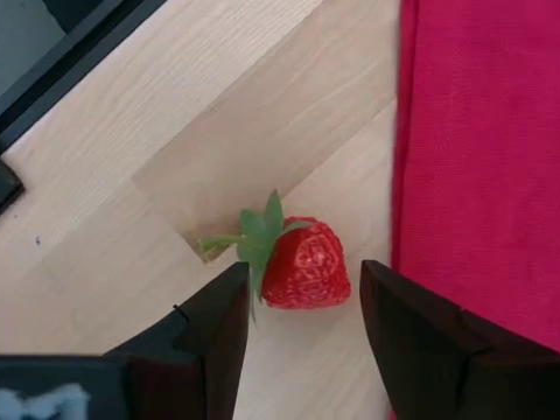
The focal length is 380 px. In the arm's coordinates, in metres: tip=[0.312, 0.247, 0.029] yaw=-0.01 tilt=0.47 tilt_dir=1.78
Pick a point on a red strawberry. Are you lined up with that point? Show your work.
Red strawberry: pixel (306, 279)
Where the gripper would land: (304, 276)
Error right in the image ≈ 0.000 m
Error up in the image ≈ -0.001 m
Image right, in the arm's axes = (cos(yaw), sin(yaw)) = (cos(-0.01), sin(-0.01)) = (1.000, -0.010)
Image up, in the arm's axes = (-sin(yaw), cos(yaw)) = (0.010, 1.000)
Move = error right · image right + error up · image up = 0.000 · (1.000, -0.010) + (-0.001) · (0.010, 1.000) = (0.000, -0.001) m
New position = tip + move = (0.312, 0.247) + (0.000, -0.001) = (0.312, 0.246) m
Distance to move = √(0.000² + (-0.001)²) = 0.001 m
Lined up (within 0.02 m)? 0.001 < 0.02, so yes
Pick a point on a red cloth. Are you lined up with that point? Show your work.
Red cloth: pixel (516, 198)
Where the gripper would land: (304, 276)
Error right in the image ≈ 0.074 m
Error up in the image ≈ 0.025 m
Image right, in the arm's axes = (cos(yaw), sin(yaw)) = (cos(-0.01), sin(-0.01)) = (1.000, -0.010)
Image up, in the arm's axes = (-sin(yaw), cos(yaw)) = (0.010, 1.000)
Move = error right · image right + error up · image up = 0.074 · (1.000, -0.010) + 0.025 · (0.010, 1.000) = (0.074, 0.024) m
New position = tip + move = (0.312, 0.247) + (0.074, 0.024) = (0.386, 0.271) m
Distance to move = √(0.074² + 0.024²) = 0.078 m
Lined up (within 0.02 m)? 0.078 ≥ 0.02, so no
